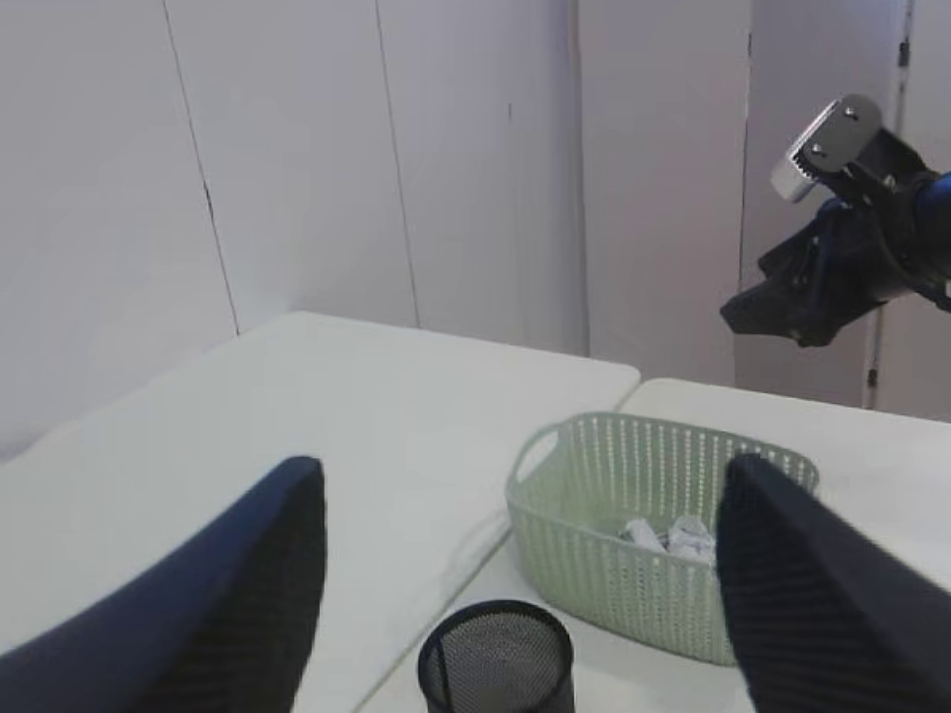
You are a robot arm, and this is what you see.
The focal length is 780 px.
gripper line-up move for the pen holder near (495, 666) - 0.01 m left, 0.29 m down
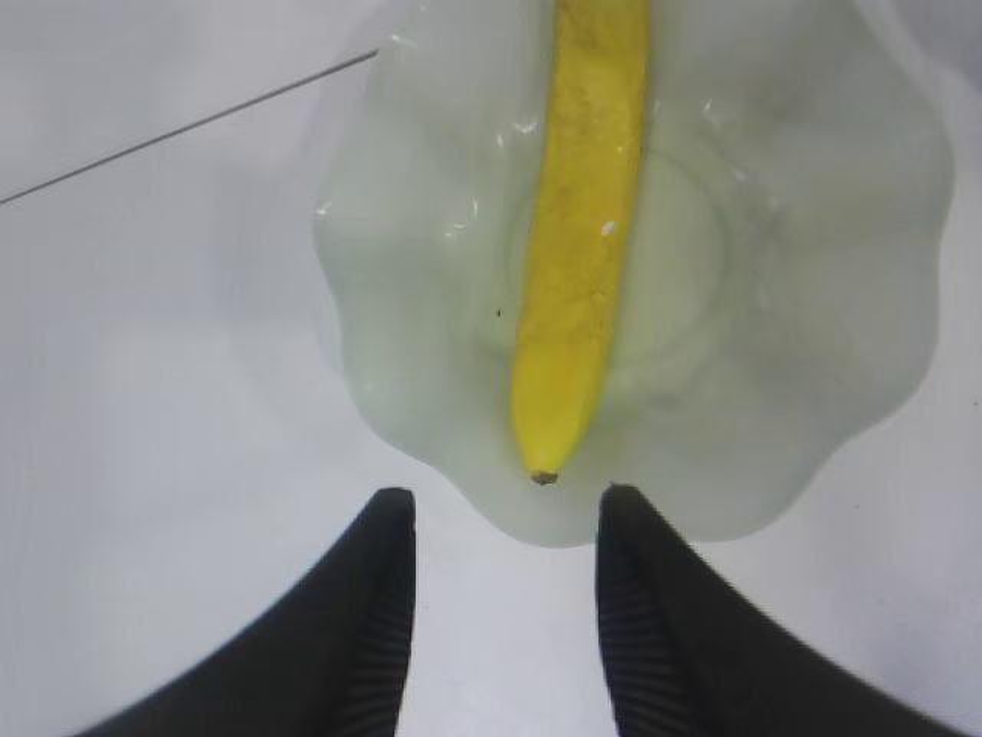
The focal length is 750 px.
gripper line-up move for the banana - 0.03 m right, 0.01 m up
